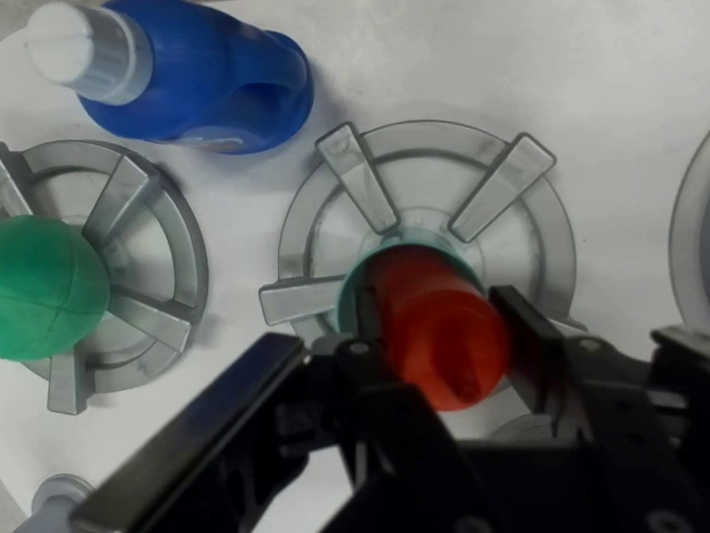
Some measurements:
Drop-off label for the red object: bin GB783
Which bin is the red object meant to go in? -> The red object should go in bin GB783.
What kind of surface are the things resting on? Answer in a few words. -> A plain whitish surface
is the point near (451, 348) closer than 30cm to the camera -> Yes
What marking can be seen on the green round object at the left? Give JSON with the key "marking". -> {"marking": "thin seam-like lines"}
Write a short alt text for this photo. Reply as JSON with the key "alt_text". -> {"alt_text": "A black robot gripper around a red object above a gray ring-shaped stand, with a green round object and a blue bottle nearby."}
